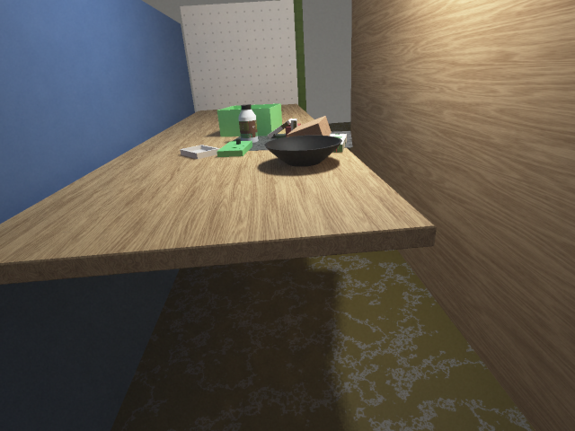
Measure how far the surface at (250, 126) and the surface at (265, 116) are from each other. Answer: 0.115 meters
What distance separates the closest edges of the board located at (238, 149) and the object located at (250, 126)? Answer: 0.052 meters
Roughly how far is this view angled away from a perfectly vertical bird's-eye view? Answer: 67°
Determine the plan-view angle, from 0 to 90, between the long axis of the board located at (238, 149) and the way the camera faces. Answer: 7°
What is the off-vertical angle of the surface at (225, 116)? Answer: 0°
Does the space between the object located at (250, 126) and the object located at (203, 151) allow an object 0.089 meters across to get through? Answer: Yes
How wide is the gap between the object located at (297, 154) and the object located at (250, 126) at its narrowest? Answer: 0.230 meters
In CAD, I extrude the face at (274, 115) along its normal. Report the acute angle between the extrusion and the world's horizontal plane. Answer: 0°
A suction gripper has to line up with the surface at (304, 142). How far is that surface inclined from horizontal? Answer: 46°
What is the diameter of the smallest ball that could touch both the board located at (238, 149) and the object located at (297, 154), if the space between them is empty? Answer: 0.100 meters
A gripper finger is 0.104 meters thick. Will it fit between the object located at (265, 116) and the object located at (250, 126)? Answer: No
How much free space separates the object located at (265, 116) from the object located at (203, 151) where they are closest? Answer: 0.208 meters
